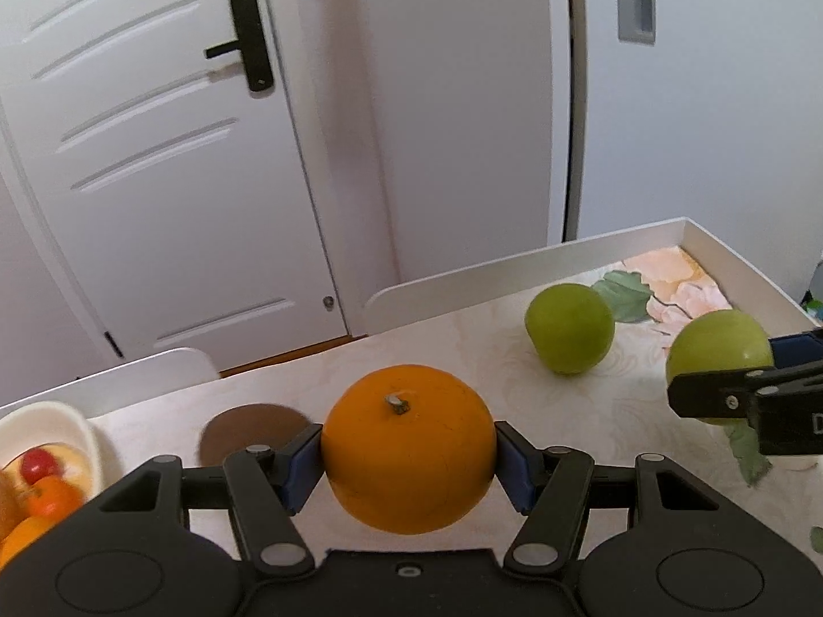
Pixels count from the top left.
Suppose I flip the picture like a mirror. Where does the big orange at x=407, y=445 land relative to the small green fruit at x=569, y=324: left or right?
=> right
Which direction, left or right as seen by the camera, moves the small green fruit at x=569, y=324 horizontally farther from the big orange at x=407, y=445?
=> right
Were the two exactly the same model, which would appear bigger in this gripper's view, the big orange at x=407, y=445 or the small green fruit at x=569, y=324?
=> the big orange
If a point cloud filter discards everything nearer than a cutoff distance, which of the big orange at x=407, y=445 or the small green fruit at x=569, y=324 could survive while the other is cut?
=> the small green fruit
